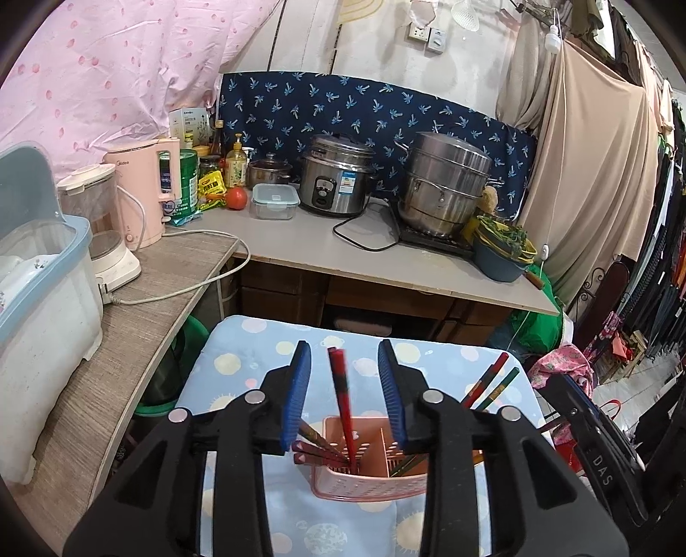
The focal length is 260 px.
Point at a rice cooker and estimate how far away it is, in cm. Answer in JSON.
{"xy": [337, 163], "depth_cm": 78.9}
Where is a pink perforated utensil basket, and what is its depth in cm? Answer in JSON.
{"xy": [380, 455], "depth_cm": 22.3}
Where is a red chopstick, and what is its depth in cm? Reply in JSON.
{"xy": [341, 391], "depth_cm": 20.2}
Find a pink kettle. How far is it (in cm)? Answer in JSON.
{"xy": [136, 161], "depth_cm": 39.1}
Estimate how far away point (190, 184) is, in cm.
62.2
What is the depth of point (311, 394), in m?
0.389
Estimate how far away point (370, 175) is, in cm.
86.6
